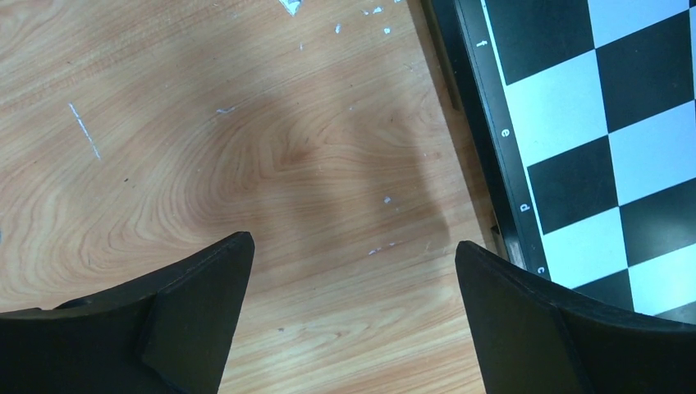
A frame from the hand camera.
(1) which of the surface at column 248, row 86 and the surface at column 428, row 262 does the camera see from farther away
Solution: the surface at column 428, row 262
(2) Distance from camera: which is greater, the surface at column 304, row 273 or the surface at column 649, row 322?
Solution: the surface at column 304, row 273
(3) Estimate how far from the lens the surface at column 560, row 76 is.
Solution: 5.0 inches
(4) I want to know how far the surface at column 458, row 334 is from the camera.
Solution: 7.2 inches
